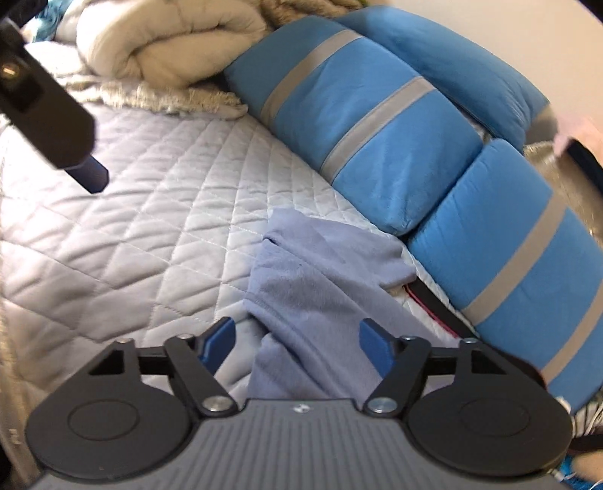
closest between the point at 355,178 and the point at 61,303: the point at 61,303
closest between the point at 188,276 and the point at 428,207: the point at 188,276
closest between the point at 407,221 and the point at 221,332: the point at 221,332
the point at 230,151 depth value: 44 centimetres
